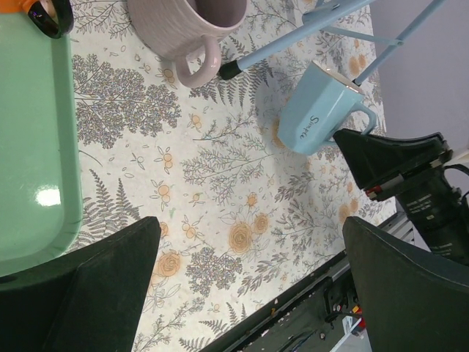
Q1. From the camera's view, to reach the mug at pixel 179,26, which way must the tray at pixel 13,192 travel horizontally?
A1. right

Q2. Looking at the picture, is the tray at pixel 13,192 down or up from the mug at pixel 179,26? Just say which.
A2. down

